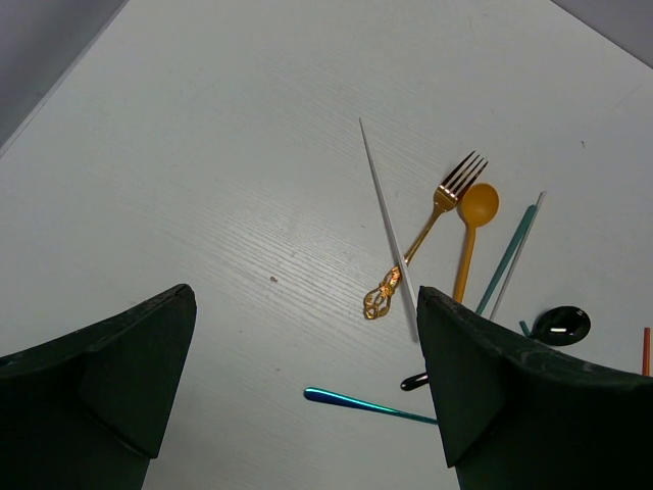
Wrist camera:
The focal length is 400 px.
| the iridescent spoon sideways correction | right 0.005 m |
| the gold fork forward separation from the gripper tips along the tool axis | 0.244 m |
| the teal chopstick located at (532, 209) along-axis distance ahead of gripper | 0.232 m |
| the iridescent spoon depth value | 0.354 m |
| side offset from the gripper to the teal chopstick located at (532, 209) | right 0.239 m |
